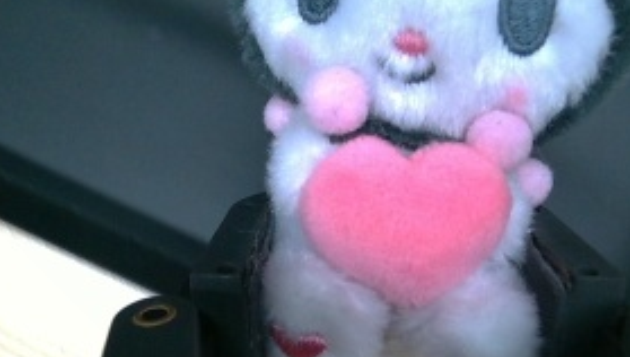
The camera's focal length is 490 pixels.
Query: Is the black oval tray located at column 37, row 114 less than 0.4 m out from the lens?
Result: Yes
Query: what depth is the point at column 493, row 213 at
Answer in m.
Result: ~0.062 m
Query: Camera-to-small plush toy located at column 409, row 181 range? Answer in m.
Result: ~0.062 m
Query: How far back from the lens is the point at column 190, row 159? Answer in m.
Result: ~0.145 m
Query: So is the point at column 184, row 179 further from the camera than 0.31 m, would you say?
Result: No
